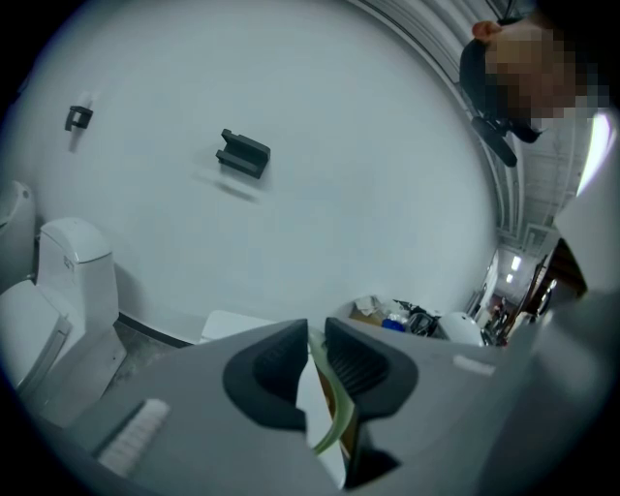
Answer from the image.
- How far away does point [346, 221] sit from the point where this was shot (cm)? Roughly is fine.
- about 66 cm
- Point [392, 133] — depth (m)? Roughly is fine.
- about 0.59 m
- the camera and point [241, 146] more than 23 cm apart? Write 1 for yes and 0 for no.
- 1
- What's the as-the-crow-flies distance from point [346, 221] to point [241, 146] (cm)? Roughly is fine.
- about 52 cm
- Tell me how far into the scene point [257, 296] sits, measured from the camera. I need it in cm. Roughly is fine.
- about 65 cm
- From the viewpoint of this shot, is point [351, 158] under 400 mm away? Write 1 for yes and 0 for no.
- 0
